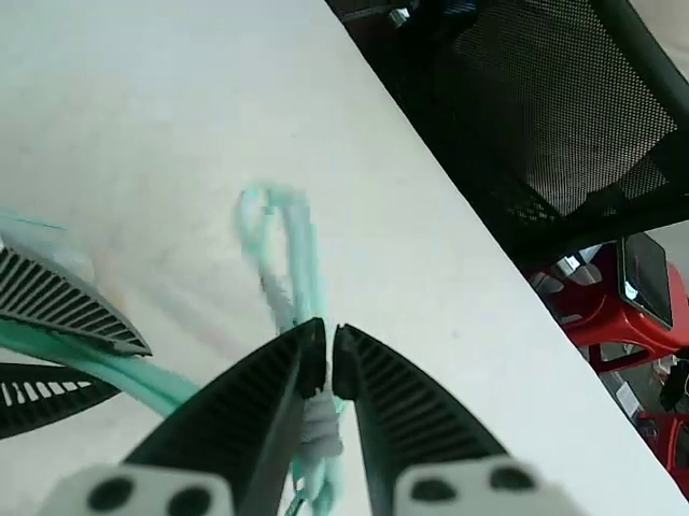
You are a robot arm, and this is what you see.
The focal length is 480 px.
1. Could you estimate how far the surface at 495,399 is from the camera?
17.4 inches
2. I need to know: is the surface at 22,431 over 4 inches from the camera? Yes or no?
yes
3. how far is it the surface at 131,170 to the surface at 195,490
12.8 inches
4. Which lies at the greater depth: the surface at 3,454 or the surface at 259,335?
the surface at 259,335
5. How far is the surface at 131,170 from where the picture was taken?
13.9 inches
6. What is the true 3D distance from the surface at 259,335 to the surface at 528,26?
18.5 inches
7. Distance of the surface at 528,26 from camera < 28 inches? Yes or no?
yes
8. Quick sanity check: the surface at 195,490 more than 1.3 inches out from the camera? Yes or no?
yes
